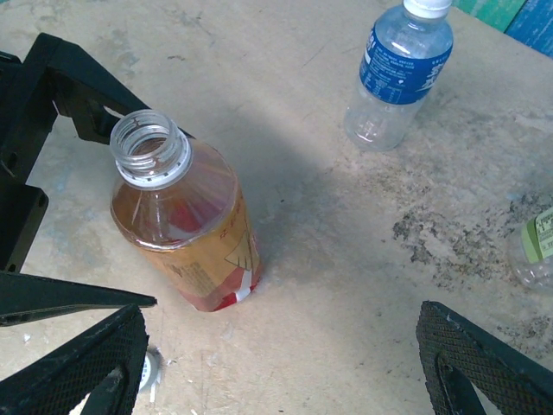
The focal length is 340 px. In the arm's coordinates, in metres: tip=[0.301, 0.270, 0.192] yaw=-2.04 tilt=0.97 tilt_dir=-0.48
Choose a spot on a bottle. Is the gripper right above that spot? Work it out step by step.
Bottle: pixel (409, 43)
Going straight down, the gripper lands at: (279, 362)
Gap right in the image ≈ 0.095 m
Gap up in the image ≈ 0.204 m
Image right, in the arm's axes = (cos(yaw), sin(yaw)) = (cos(-2.04), sin(-2.04)) = (-0.452, -0.892)
Image up, in the arm's axes = (-sin(yaw), cos(yaw)) = (0.892, -0.452)
Move = gap right × image right + gap up × image up = 0.095 × (-0.452, -0.892) + 0.204 × (0.892, -0.452) = (0.139, -0.177) m
Target = tip + move = (0.301, 0.270) + (0.139, -0.177) = (0.440, 0.093) m
Distance to move = √(0.139² + (-0.177)²) = 0.225 m
Lined up (within 0.02 m)? 0.225 ≥ 0.02, so no
